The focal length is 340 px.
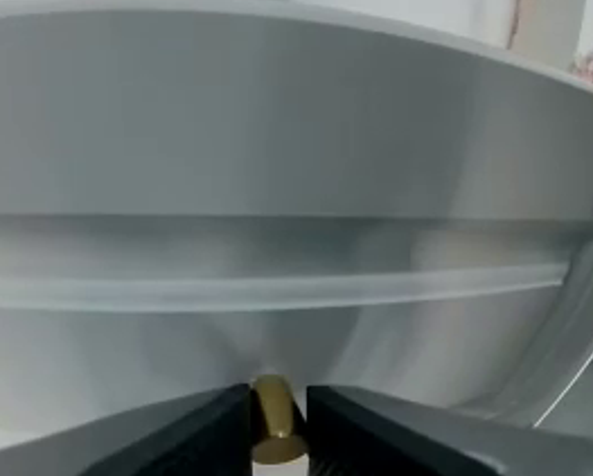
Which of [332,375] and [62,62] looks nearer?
[62,62]

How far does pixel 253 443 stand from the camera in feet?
0.31

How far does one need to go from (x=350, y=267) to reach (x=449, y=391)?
0.08m

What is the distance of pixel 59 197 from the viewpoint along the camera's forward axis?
0.08 m

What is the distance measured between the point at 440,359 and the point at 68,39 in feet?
0.52

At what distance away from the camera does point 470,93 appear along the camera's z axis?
0.09 metres

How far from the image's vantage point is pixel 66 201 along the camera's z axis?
0.08m

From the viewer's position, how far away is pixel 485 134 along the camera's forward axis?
95mm

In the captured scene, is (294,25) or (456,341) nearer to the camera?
(294,25)

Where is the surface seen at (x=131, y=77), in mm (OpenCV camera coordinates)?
(-38, -38, 70)

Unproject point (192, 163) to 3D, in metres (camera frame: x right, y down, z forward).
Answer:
(-0.026, -0.019, 0.083)

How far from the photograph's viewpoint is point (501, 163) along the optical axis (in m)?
0.10

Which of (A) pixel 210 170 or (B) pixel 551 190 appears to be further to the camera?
(B) pixel 551 190

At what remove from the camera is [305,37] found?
0.07 m

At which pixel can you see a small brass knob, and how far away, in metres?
[271,422], 0.097 metres

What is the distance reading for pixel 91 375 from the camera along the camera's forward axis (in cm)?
10.2

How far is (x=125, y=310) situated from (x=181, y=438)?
0.05m

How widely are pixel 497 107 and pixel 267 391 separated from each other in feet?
0.37
